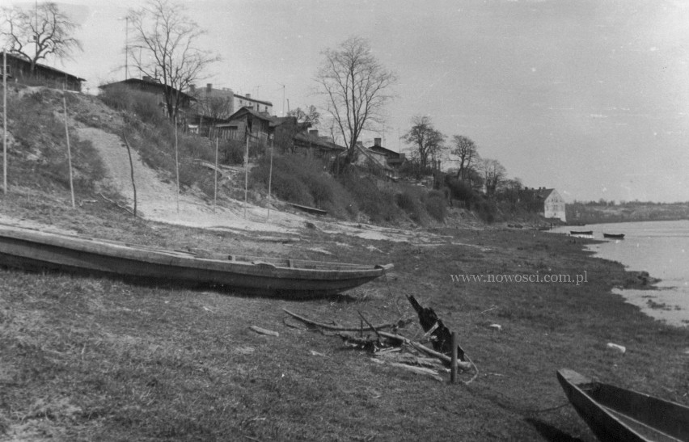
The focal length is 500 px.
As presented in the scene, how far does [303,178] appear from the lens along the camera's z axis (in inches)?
1754

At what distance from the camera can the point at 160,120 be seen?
3781cm

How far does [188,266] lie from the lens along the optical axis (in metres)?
9.57

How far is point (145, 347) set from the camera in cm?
632

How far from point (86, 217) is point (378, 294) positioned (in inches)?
361

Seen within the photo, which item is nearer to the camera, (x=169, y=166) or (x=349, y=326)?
(x=349, y=326)

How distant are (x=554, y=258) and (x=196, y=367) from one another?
28.8 metres

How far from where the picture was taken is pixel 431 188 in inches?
3137

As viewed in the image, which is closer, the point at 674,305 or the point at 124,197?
the point at 674,305

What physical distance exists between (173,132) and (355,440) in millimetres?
36141

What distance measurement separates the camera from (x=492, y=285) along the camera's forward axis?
1827 centimetres

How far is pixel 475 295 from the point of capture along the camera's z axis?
1616 cm

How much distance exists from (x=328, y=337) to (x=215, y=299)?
2.47m

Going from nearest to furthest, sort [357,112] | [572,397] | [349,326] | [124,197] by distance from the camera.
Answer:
[572,397]
[349,326]
[124,197]
[357,112]

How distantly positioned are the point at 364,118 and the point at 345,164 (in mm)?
5599

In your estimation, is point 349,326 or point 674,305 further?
point 674,305

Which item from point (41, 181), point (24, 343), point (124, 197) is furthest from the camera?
point (124, 197)

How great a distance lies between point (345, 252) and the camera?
829 inches

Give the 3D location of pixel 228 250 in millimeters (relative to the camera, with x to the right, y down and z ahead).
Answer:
(-3699, 928, 15875)

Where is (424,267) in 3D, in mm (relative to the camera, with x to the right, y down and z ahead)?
(3368, 1963, 20844)

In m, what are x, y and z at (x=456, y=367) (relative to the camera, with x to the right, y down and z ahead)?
(1.68, 2.20, 7.47)

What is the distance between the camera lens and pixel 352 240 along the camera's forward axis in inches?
1043

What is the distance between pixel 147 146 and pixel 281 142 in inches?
952
